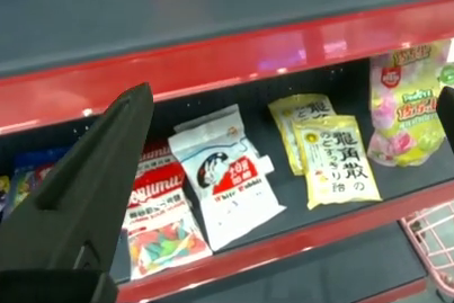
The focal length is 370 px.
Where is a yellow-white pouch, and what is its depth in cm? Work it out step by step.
Position in the image: (339, 174)
Edge pixels: (303, 167), (365, 156)
Size in pixels = √((365 - 303)² + (167 - 156)²) = 63 px
Physical size ≈ 12.3 cm
Depth = focal length × physical size / size in pixels = 370 × 12.3 / 63 = 72.2 cm
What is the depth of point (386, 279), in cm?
95.2
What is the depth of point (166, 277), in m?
0.577
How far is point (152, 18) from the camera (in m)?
0.315
